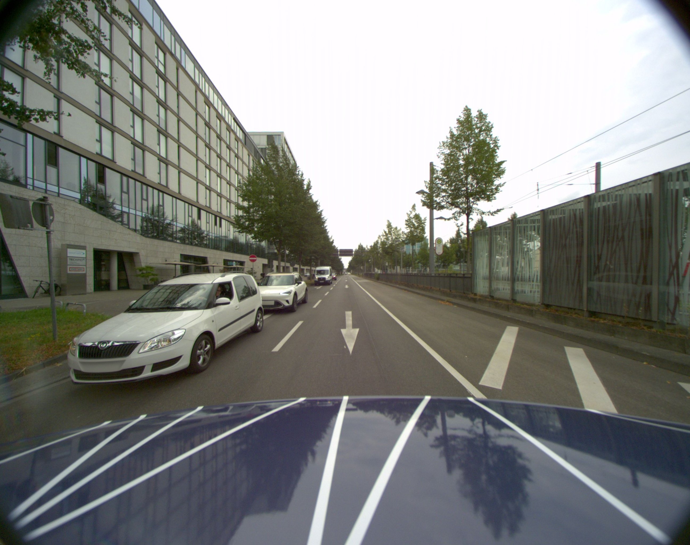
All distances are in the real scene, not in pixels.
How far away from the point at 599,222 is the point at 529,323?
114 inches

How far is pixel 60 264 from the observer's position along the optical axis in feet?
52.4

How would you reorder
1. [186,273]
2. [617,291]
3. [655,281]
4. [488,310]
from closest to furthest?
1. [655,281]
2. [617,291]
3. [488,310]
4. [186,273]

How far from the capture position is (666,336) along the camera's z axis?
160 inches

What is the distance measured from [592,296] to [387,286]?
69.2 ft

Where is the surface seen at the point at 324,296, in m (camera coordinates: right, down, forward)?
(-1.50, 1.48, 16.63)

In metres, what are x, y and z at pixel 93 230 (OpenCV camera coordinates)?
(-18.83, -3.34, 18.03)

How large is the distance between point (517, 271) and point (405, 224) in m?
14.0

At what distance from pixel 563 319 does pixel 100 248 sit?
1082 inches

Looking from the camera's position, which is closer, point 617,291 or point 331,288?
point 617,291

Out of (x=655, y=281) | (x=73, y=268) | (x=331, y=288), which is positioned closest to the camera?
(x=655, y=281)

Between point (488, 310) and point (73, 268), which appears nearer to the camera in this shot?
point (488, 310)

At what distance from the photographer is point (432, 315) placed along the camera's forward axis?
899 cm

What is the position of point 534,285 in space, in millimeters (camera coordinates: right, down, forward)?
(5375, 294, 6934)

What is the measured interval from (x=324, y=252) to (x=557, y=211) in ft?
113

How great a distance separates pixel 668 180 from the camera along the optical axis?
13.0ft

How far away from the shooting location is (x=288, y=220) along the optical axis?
744 inches

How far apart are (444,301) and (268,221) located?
13.6 meters

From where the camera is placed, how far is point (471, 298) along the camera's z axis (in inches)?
401

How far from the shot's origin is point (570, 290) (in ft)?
19.2

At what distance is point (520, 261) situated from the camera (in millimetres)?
7491

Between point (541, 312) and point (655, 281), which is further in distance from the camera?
point (541, 312)

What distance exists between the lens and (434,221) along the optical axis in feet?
53.8
